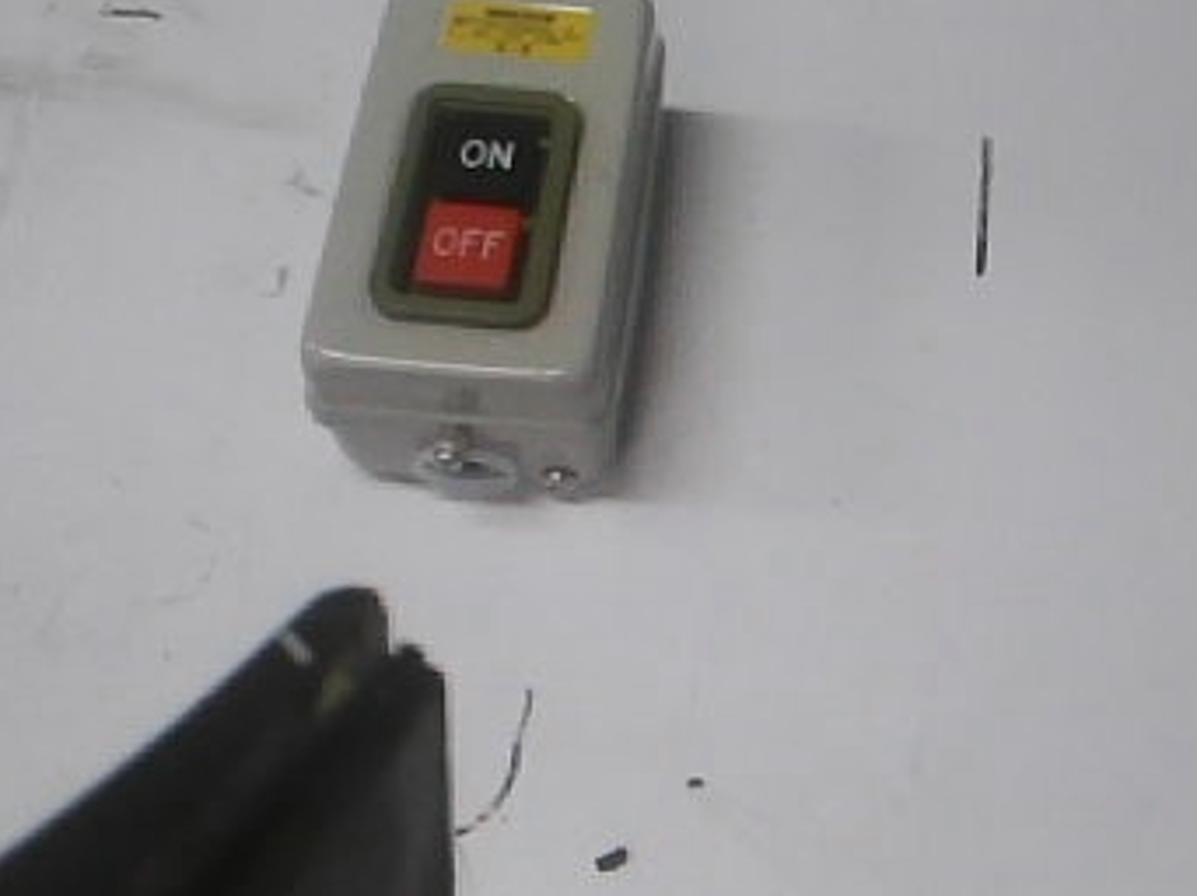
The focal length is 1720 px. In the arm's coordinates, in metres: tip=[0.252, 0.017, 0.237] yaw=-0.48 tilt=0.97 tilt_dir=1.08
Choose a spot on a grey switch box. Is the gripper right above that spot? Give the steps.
Grey switch box: pixel (488, 225)
Spot straight below the gripper: below the picture
Offset right in the picture ≈ -0.064 m
Offset up in the picture ≈ 0.145 m
Picture right, in the arm's axes = (cos(yaw), sin(yaw)) = (cos(-0.48), sin(-0.48)) = (0.887, -0.462)
Picture up, in the arm's axes = (-sin(yaw), cos(yaw)) = (0.462, 0.887)
Move = offset right * picture right + offset up * picture up = -0.064 * (0.887, -0.462) + 0.145 * (0.462, 0.887) = (0.010, 0.158) m
New position = tip + move = (0.252, 0.017) + (0.010, 0.158) = (0.262, 0.175) m
Distance to move = sqrt(0.010^2 + 0.158^2) = 0.158 m
Lined up (within 0.02 m)? 0.158 >= 0.02, so no
